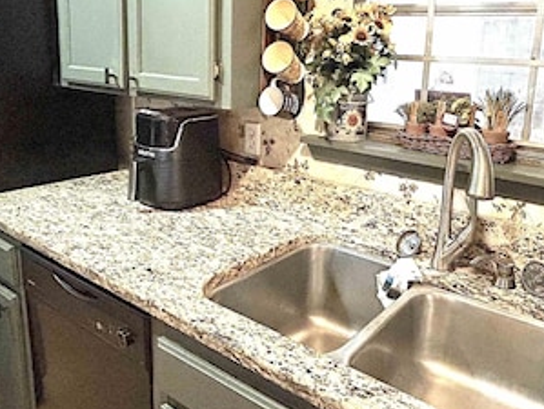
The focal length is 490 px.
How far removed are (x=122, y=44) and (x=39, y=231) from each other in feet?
2.06

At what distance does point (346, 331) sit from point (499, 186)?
0.57 m

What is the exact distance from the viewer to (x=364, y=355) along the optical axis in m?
1.00

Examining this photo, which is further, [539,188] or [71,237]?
[71,237]

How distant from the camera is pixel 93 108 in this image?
1.96 meters

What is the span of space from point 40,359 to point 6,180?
621mm

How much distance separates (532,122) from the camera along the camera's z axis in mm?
1217

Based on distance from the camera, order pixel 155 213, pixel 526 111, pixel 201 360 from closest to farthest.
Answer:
pixel 201 360, pixel 526 111, pixel 155 213

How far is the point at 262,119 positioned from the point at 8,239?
2.78 feet

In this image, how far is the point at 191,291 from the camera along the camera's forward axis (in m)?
1.10

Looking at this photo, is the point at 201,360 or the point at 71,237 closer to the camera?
the point at 201,360

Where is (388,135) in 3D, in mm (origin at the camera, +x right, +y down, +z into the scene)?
(370, -221, 1472)

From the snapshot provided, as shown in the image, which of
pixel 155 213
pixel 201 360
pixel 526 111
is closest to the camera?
pixel 201 360

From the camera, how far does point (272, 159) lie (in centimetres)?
168

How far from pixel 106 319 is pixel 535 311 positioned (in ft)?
3.17

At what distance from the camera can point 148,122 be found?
5.08 feet

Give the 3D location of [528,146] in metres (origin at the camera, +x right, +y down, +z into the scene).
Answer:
(0.69, -0.16, 1.22)

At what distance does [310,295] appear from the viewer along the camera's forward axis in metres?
1.40

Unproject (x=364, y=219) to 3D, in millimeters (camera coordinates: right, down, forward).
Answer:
(280, 36, 1420)

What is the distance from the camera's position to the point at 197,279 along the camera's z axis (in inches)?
45.6

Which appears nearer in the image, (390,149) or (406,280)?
(406,280)

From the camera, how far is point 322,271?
1385 mm

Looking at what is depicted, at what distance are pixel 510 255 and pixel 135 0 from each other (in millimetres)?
1320
